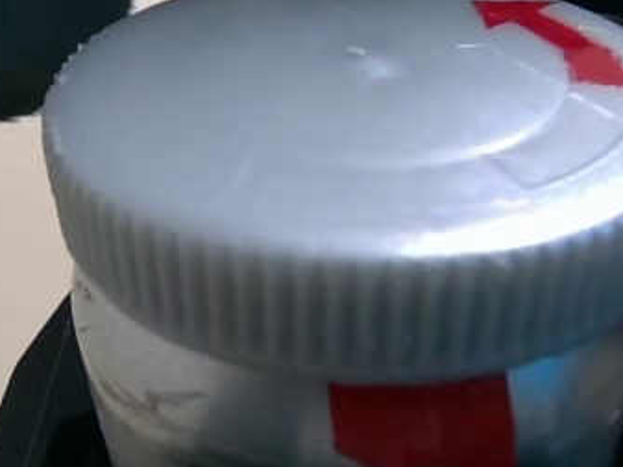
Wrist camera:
Operator: Give the depth of the point at <61, 455> relative to the camera. Answer in a sentence.
Robot: Measured from the camera, the point at <61, 455> is 8.1 cm away.
Operator: Camera-to-point at <453, 95> range? Answer in a sentence.
Robot: Judging by eye, the point at <453, 95> is 7.0 cm from the camera.
Operator: Determine the distance from the point at <285, 83> to the ribbed grey cap at pixel <370, 192>. Answer in a sentence.
Robot: Between the point at <285, 83> and the ribbed grey cap at pixel <370, 192>, the distance is 1.7 cm.
